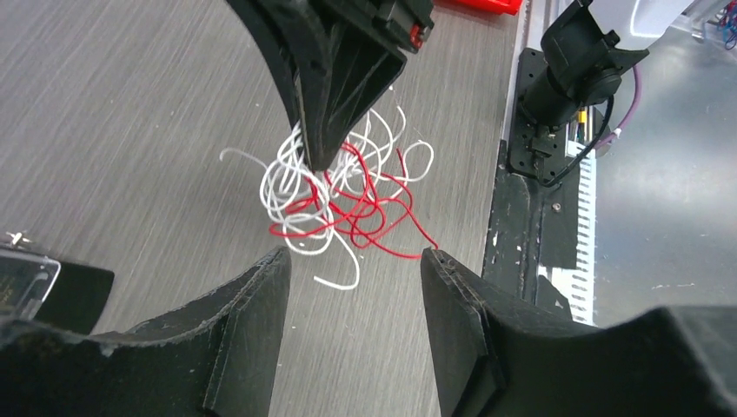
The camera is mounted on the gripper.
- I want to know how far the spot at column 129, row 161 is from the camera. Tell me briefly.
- Roughly 38.4 cm.
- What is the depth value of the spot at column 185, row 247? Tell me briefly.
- 36.3 cm, roughly.
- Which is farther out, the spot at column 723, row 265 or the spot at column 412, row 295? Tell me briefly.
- That would be the spot at column 723, row 265.
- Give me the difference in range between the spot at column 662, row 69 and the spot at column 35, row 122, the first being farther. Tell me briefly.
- Roughly 17.7 cm farther from the camera.
